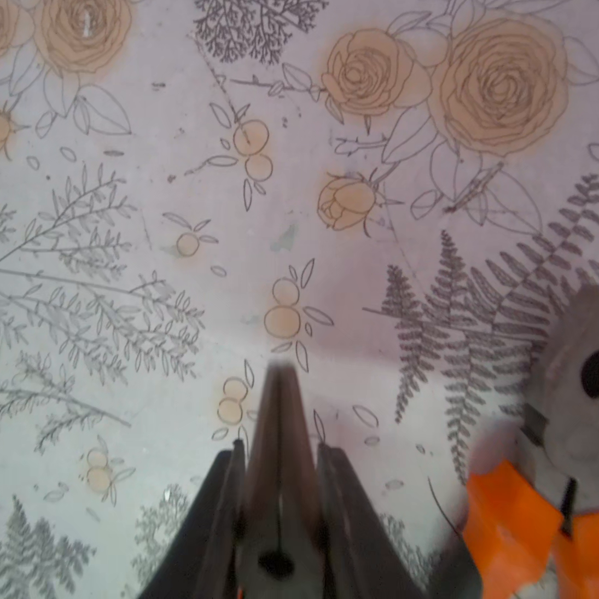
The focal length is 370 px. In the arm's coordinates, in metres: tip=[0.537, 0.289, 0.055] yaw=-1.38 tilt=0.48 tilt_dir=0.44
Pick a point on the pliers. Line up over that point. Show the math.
Pliers: pixel (544, 509)
Spot straight below the gripper: (277, 475)
Gap right in the picture ≈ 0.073 m
Gap up in the picture ≈ -0.012 m
Picture right, in the arm's axes = (cos(yaw), sin(yaw)) = (cos(-1.38), sin(-1.38)) = (0.190, -0.982)
Picture up, in the arm's axes = (-sin(yaw), cos(yaw)) = (0.982, 0.190)
Move = gap right · picture right + gap up · picture up = 0.073 · (0.190, -0.982) + (-0.012) · (0.982, 0.190) = (0.002, -0.074) m
Target = tip + move = (0.537, 0.289) + (0.002, -0.074) = (0.539, 0.215) m
Distance to move = √(0.002² + (-0.074)²) = 0.074 m
Lined up before moving (within 0.02 m)? 0.074 ≥ 0.02, so no
